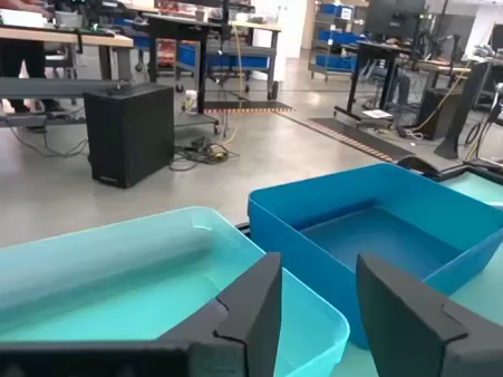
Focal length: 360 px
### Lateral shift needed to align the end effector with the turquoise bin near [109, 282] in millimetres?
Just about 167 millimetres left.

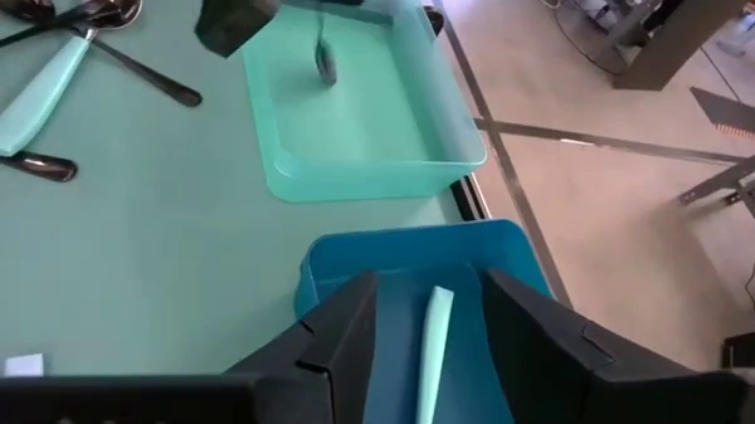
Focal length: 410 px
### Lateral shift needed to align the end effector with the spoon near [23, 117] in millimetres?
Just about 260 millimetres left.

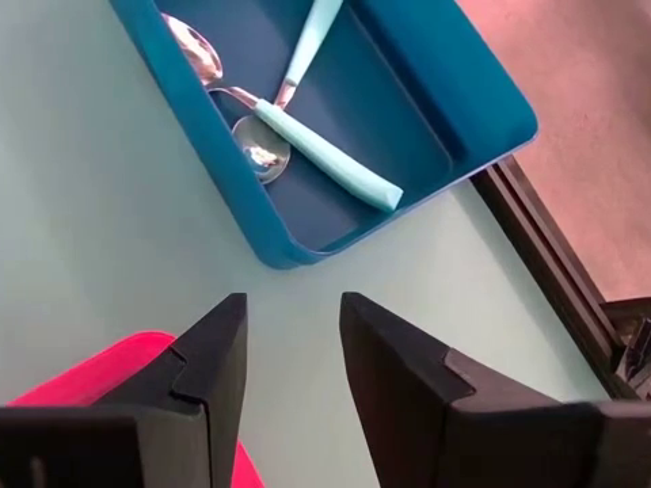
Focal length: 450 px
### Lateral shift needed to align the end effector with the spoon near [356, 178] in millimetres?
Just about 49 millimetres right.

